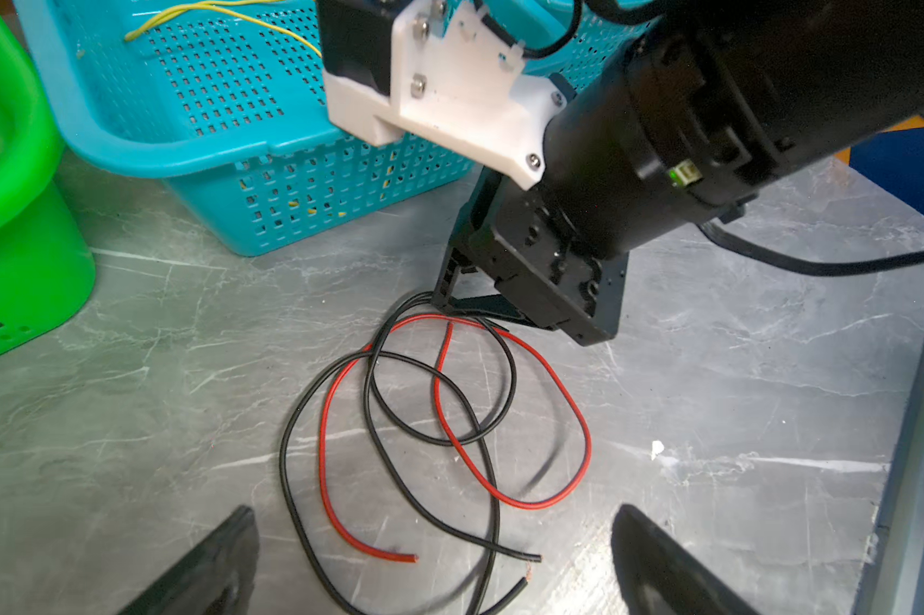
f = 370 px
Q1. is the teal basket at x=198, y=107 more right than the gripper fingers
A1. No

Q2. For the gripper to line up with the green basket at x=10, y=256, what vertical move in the gripper's frame is needed?
A2. 0.042 m up

Q3. Project the fingertip-to-green basket at x=10, y=256 vector onto the approach axis: how long is it?
A3. Roughly 0.082 m

Q4. Where does the green basket at x=10, y=256 sit laterally compared with the fingertips?
A4. 0.176 m left

Q5. How far in the gripper's pointing direction does the teal basket at x=198, y=107 lie beyond the fingertips?
A5. Roughly 0.274 m

Q6. Looking at the wrist camera feed, what's the up/down separation between the teal basket at x=198, y=107 and the gripper's pointing line?
A6. 0.099 m up

